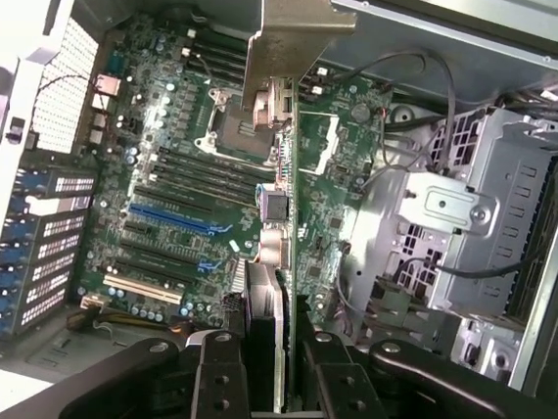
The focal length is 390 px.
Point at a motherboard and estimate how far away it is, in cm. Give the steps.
Position in the image: (187, 163)
Edge pixels: (86, 151), (354, 218)
Apparent span = √((354 − 86)² + (218 − 151)²) = 276 px
Real span ≈ 30.2 cm
Distance from the camera = focal length × real span ÷ apparent span = 390 × 30.2 ÷ 276 = 42.7 cm
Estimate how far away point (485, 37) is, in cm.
28.1
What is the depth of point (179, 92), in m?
0.420
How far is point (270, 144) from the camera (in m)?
0.421
